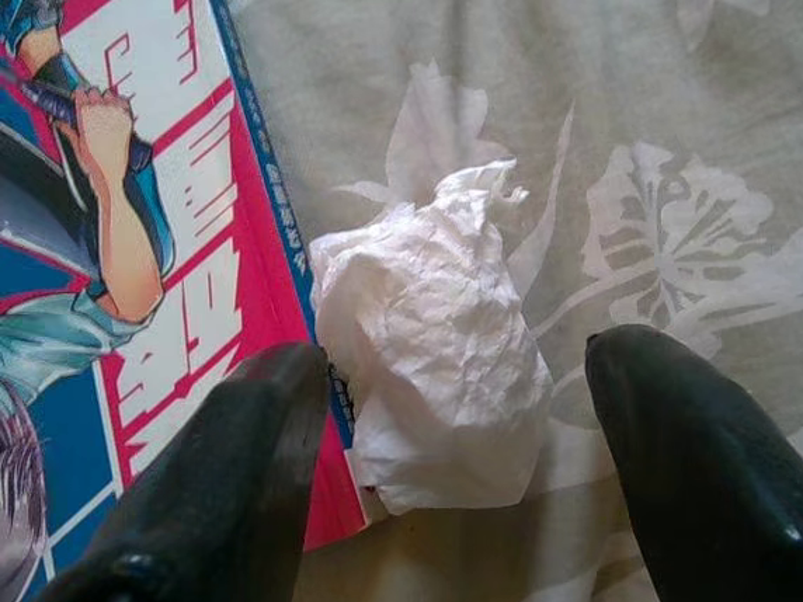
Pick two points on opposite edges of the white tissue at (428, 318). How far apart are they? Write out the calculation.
Real size ~ 5.8 cm
Edges: (414, 206), (454, 507)
Size in the image = sqrt((454 - 414)**2 + (507 - 206)**2) = 304 px
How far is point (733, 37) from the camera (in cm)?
14.1
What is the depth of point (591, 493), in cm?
12.2
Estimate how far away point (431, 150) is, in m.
0.144
